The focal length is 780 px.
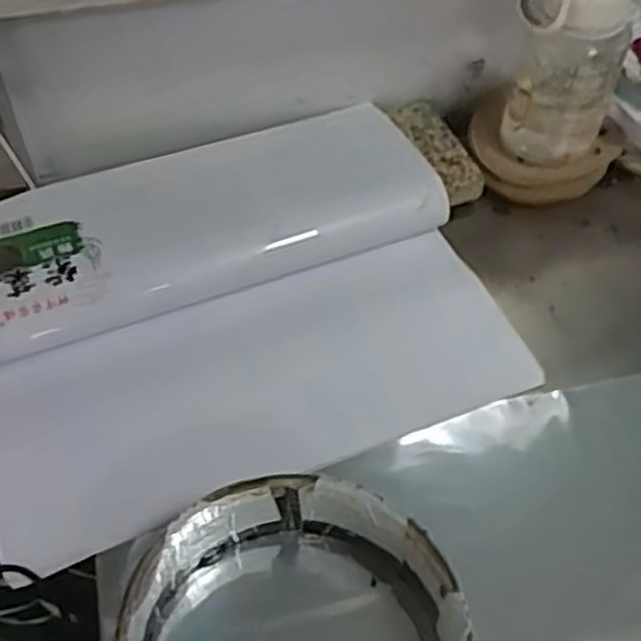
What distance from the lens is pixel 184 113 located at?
75.6 centimetres

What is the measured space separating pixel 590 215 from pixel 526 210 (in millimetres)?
64

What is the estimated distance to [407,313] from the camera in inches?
27.31

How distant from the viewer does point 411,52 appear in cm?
74.2

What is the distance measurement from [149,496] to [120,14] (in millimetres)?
391

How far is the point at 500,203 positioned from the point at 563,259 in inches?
3.16

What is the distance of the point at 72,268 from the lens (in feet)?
2.137

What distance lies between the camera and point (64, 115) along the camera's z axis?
73.0 cm

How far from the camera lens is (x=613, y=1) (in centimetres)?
65.9

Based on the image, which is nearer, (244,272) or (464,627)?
(464,627)

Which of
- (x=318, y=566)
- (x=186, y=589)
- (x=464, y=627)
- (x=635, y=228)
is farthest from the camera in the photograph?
(x=635, y=228)

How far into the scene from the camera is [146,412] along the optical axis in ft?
2.164

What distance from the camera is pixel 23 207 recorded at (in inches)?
27.86

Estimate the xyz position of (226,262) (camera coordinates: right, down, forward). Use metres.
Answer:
(-0.083, -0.051, 0.694)

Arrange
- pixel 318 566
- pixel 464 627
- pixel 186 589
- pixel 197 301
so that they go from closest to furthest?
pixel 464 627 < pixel 186 589 < pixel 318 566 < pixel 197 301

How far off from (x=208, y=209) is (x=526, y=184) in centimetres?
31.1

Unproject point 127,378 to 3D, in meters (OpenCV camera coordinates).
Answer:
(-0.166, 0.050, 0.665)

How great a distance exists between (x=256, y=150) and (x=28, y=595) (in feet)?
1.464

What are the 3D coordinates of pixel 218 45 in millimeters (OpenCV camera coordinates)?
(-89, -239, 692)

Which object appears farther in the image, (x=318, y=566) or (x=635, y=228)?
(x=635, y=228)

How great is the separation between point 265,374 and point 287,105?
10.92 inches

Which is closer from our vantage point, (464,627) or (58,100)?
(464,627)

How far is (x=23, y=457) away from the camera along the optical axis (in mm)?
632
